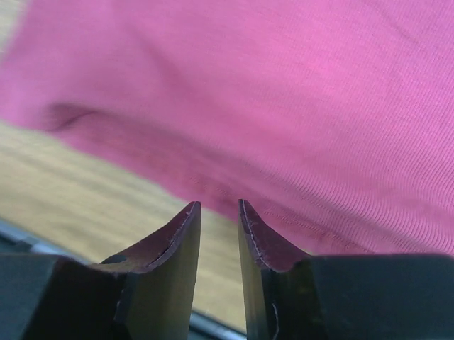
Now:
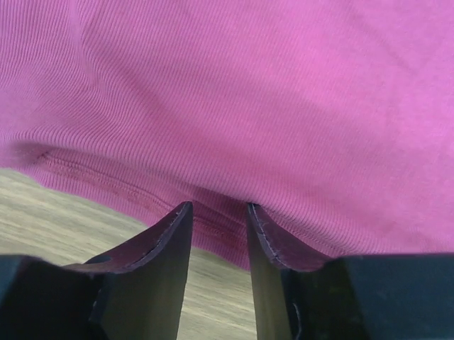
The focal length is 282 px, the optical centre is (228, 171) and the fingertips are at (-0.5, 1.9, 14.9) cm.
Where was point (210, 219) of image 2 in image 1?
[218, 181]
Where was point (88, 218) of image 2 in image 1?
[110, 180]
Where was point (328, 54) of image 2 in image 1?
[331, 24]
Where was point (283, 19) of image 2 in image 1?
out of view
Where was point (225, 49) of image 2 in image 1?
[236, 22]
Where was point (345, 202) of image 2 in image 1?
[345, 167]
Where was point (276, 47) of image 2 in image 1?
[282, 20]
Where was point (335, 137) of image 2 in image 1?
[337, 104]
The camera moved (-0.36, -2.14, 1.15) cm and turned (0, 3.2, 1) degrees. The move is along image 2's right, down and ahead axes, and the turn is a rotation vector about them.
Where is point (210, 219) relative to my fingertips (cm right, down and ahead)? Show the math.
Match in image 1: (218, 181)
Lens distortion: small
Corrected for the turn = (218, 181) rotated by (0, -3.2, -1) degrees = (202, 181)
Shift in y = 181 - 219 = -38 px
Pixels from centre = 181 - 171 = 10 px
Depth = (focal length * move down - pixels from centre * move ahead) / shift = (282 * (-2.14) - 10 * 1.15) / (-38) = (-603.48 - 11.5) / (-38) = -614.98 / (-38) = 16.2 cm
Right of the camera = (x - centre x) * depth / focal length = (210 - 228) * 16.2 / 282 = -1.0 cm
Down from the camera = (y - centre y) * depth / focal length = (219 - 171) * 16.2 / 282 = 2.8 cm
From the fingertips = (right, down, depth) - fingertips = (-1.0, 2.8, 16.2) - (-0.5, 1.9, 14.9) = (-0.5, 0.9, 1.3) cm
Between the fingers? maybe
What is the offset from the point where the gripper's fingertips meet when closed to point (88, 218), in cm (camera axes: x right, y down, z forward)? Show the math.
Match in image 1: (110, 180)
Lens distortion: small
Corrected for the turn = (110, 180) rotated by (0, -3.2, -1) degrees = (91, 182)
Shift in y = 182 - 218 = -36 px
Pixels from centre = 182 - 171 = 11 px
Depth = (focal length * move down - pixels from centre * move ahead) / shift = (282 * (-2.14) - 11 * 1.15) / (-36) = (-603.48 - 12.65) / (-36) = -616.13 / (-36) = 17.1 cm
Right of the camera = (x - centre x) * depth / focal length = (88 - 228) * 17.1 / 282 = -8.5 cm
Down from the camera = (y - centre y) * depth / focal length = (218 - 171) * 17.1 / 282 = 2.9 cm
From the fingertips = (right, down, depth) - fingertips = (-8.5, 2.9, 17.1) - (-0.5, 1.9, 14.9) = (-8.0, 1.0, 2.2) cm
Between the fingers? no
